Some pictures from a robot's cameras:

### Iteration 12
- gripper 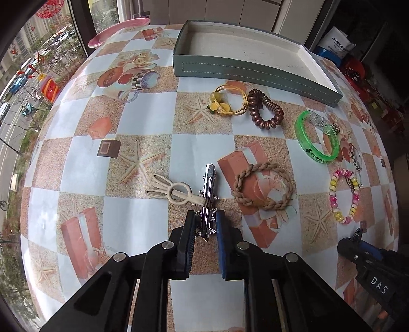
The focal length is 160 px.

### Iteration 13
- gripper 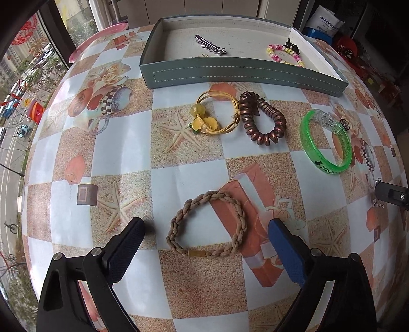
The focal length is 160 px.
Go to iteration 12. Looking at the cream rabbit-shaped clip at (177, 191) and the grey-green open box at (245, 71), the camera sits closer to the cream rabbit-shaped clip.
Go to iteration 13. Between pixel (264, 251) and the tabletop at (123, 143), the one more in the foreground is pixel (264, 251).
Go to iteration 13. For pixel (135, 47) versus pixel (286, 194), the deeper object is pixel (135, 47).
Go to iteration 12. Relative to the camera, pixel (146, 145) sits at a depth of 148 mm.
